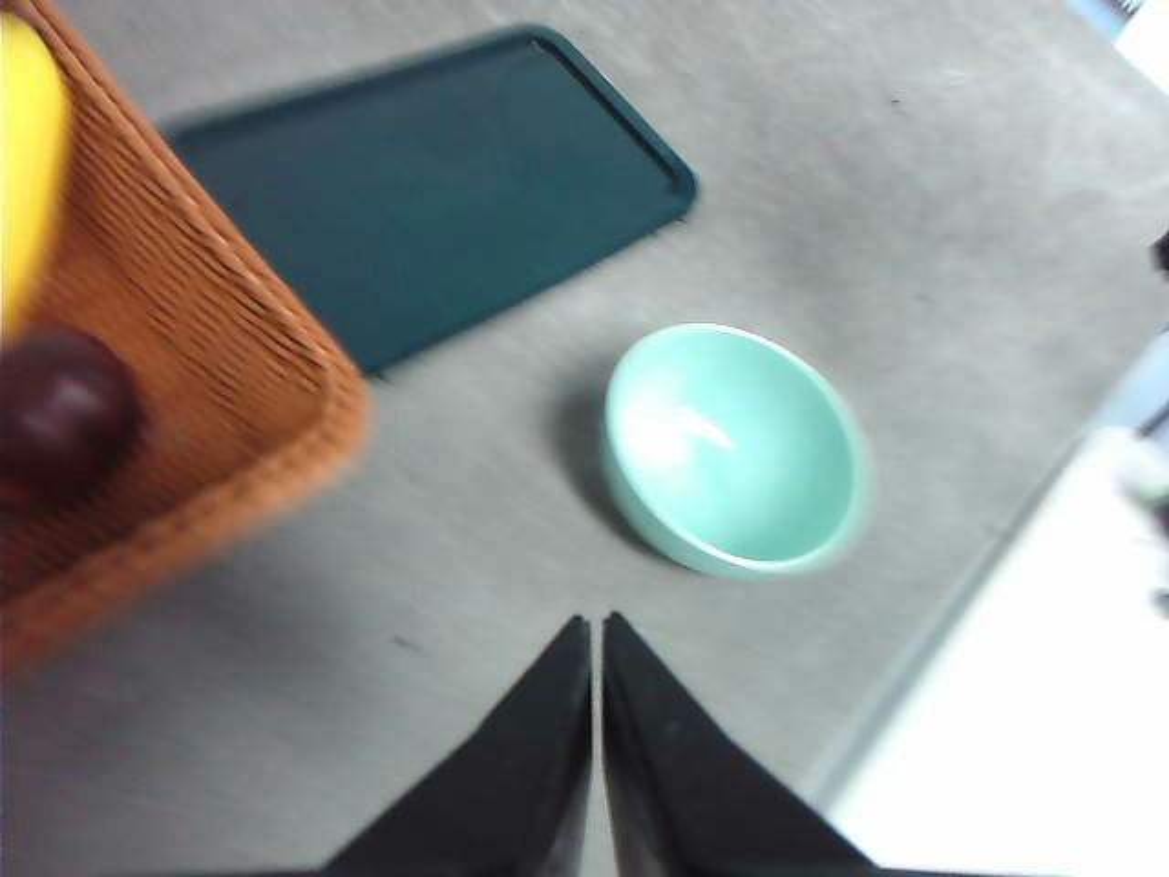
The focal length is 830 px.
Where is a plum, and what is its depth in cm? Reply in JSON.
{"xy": [59, 417], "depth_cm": 26.8}
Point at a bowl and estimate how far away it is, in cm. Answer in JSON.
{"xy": [735, 448], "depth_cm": 42.8}
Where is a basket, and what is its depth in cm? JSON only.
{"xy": [200, 393], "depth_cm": 34.4}
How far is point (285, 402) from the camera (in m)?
0.322
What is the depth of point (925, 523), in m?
0.446
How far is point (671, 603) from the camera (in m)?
0.377
